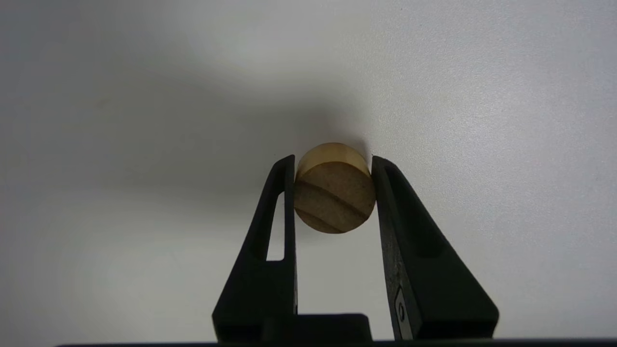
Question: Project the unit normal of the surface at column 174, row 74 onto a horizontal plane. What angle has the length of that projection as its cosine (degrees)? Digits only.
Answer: 90

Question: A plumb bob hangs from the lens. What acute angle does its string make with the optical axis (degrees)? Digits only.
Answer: 25

